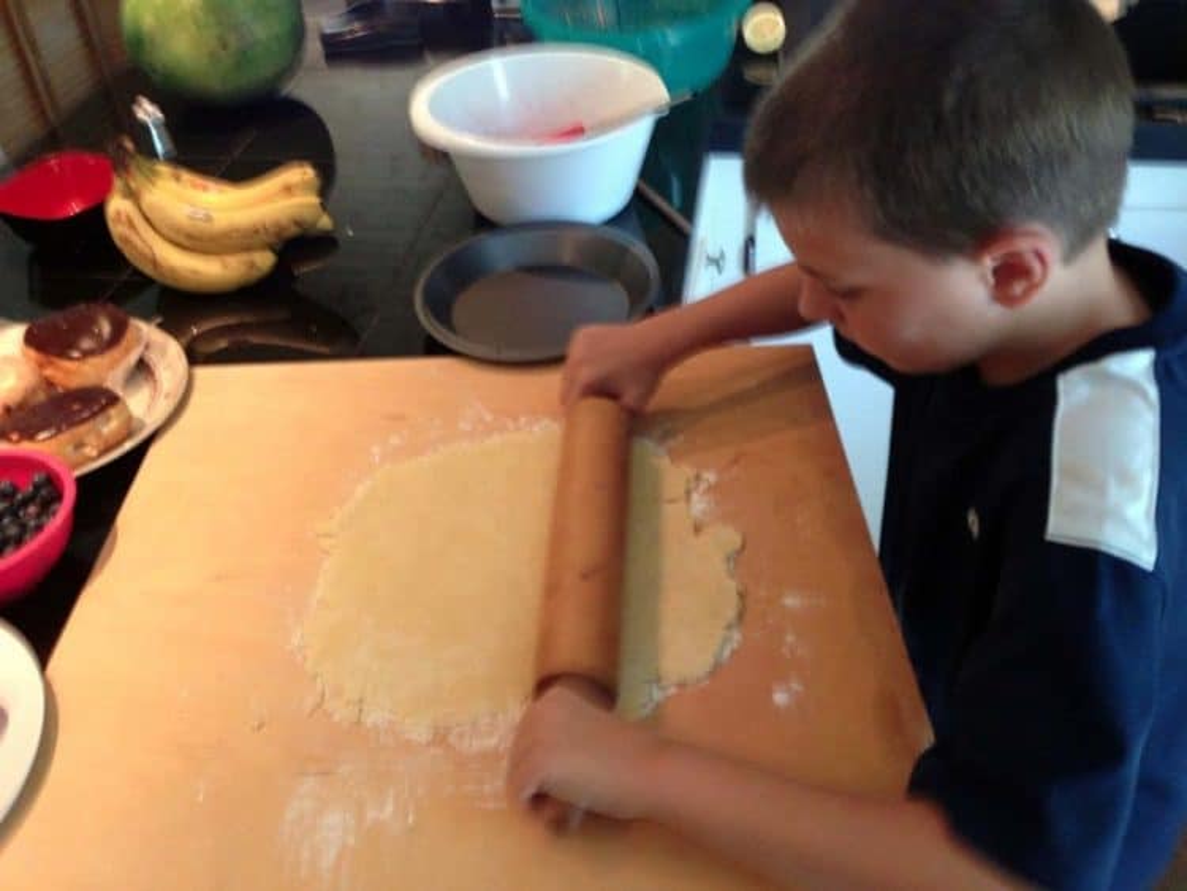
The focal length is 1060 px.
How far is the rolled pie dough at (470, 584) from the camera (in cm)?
84.2
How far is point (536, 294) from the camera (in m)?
1.162
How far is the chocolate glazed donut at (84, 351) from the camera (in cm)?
103.1
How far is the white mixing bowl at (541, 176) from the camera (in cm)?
123.9
